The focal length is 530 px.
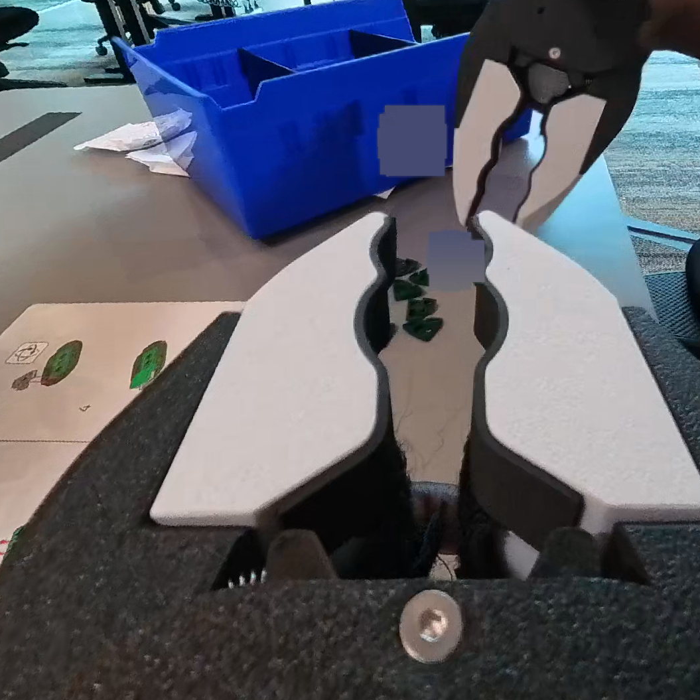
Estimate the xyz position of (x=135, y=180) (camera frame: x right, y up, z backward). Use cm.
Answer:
(-18.2, 15.4, -48.3)

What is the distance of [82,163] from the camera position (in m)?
0.53

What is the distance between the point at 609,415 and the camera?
7.2cm

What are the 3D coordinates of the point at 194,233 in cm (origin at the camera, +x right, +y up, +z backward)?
(-10.8, 8.9, -40.0)

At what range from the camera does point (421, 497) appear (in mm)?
221

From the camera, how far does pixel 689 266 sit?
347mm

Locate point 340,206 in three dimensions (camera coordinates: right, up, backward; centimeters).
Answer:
(-0.4, 10.8, -38.2)

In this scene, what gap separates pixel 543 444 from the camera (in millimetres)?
71

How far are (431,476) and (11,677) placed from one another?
18.2cm

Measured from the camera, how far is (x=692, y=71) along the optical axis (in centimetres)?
215.7

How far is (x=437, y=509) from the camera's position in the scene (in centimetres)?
21.6

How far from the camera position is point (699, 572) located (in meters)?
0.06

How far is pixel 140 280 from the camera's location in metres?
0.37
